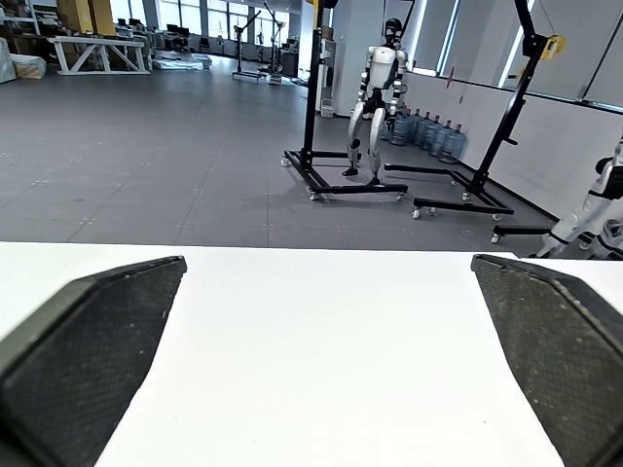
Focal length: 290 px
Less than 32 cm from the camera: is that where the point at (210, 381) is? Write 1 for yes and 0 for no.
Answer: 1
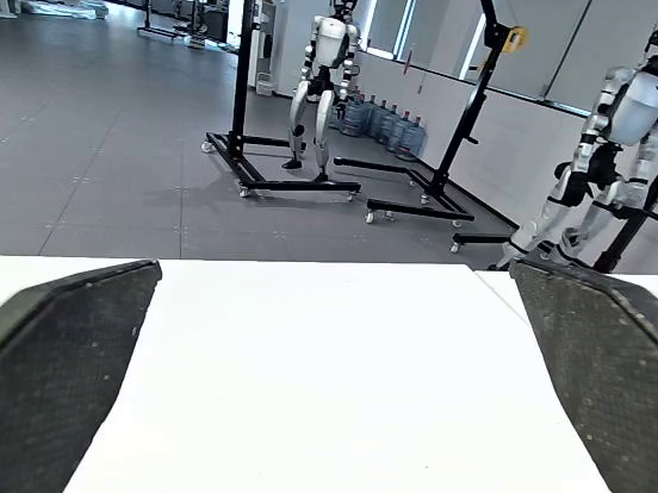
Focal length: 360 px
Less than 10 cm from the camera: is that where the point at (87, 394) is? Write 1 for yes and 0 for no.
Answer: 1
